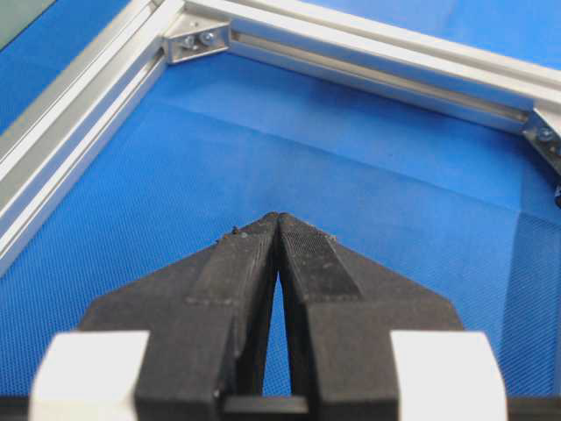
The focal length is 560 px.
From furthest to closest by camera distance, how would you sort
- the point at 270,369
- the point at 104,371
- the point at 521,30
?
the point at 521,30, the point at 270,369, the point at 104,371

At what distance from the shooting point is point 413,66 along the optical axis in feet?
0.98

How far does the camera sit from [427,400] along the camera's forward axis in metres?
0.06

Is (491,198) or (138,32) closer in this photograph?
(491,198)

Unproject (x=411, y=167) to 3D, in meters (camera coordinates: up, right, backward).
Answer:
(0.021, 0.073, -0.290)

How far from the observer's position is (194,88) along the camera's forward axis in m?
0.32

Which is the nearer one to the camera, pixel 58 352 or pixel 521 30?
pixel 58 352

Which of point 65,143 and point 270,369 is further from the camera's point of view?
point 65,143

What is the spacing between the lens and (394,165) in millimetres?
290

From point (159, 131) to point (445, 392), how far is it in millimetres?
255

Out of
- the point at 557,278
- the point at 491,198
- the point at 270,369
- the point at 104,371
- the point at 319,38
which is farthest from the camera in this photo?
the point at 319,38

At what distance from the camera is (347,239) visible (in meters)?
0.26

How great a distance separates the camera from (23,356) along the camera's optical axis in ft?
0.71

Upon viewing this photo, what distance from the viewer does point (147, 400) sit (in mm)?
61

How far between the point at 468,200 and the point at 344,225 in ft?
0.22

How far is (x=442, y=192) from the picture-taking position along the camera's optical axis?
0.28m

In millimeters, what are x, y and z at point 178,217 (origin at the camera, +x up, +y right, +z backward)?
(-5, -43, -263)

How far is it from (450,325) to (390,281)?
0.74 inches

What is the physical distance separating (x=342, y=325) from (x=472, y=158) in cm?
24.7

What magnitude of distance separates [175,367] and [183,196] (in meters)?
0.21

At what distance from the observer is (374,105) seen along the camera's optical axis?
31.8 cm

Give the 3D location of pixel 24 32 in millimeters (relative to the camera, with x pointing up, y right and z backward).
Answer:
(108, -152, -344)

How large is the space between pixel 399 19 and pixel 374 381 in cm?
35.0
